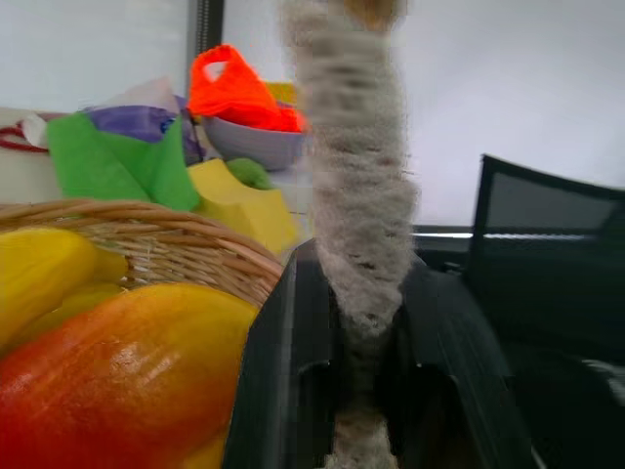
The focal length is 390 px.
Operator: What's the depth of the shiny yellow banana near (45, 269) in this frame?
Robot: roughly 14 cm
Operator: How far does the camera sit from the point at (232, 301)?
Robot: roughly 13 cm
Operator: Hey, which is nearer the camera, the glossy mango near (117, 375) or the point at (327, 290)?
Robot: the point at (327, 290)
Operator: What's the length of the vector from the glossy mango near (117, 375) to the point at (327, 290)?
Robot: roughly 7 cm
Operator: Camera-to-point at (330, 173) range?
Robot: roughly 6 cm
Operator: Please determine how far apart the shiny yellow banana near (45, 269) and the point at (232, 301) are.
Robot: roughly 7 cm
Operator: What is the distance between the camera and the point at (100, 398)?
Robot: roughly 10 cm
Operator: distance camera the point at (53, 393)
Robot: roughly 10 cm
